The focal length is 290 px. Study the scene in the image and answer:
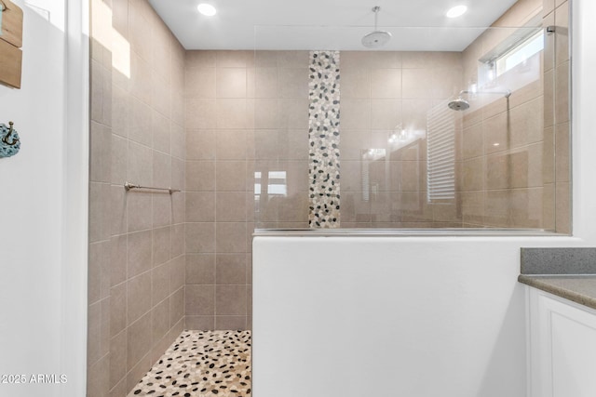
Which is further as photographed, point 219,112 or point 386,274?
point 219,112

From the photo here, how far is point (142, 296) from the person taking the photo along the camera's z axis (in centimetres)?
204

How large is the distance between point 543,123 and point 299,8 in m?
1.74

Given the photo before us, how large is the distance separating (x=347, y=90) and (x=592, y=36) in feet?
3.77

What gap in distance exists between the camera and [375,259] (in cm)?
133

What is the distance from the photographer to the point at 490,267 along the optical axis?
4.43ft

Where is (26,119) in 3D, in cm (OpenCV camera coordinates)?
(-115, -33, 121)

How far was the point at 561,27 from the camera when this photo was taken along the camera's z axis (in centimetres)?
142

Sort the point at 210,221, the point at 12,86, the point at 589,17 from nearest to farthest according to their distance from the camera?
the point at 12,86
the point at 589,17
the point at 210,221

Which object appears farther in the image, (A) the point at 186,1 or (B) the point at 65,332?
(A) the point at 186,1

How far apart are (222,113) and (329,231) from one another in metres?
1.89

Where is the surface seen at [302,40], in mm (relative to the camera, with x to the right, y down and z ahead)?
(23, -868, 1574)

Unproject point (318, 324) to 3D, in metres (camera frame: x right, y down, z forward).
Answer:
(0.10, 0.58, 1.32)

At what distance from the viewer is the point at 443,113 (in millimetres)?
1594

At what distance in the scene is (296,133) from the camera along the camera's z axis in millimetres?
1535

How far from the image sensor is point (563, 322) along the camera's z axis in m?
1.14

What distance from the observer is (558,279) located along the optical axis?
129 centimetres

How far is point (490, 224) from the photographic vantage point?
1.48m

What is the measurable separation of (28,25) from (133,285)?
4.93ft

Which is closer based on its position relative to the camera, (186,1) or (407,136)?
(407,136)

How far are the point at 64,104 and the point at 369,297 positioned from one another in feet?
5.69

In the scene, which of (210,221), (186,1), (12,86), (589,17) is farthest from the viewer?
(210,221)

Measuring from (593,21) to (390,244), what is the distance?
1.41 meters
